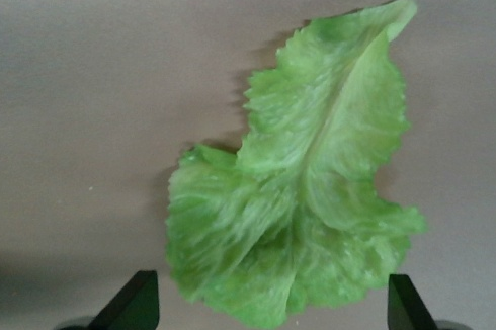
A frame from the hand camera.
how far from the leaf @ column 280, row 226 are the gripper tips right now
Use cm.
2.7

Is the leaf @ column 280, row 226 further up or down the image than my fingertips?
up

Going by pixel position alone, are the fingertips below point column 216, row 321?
no

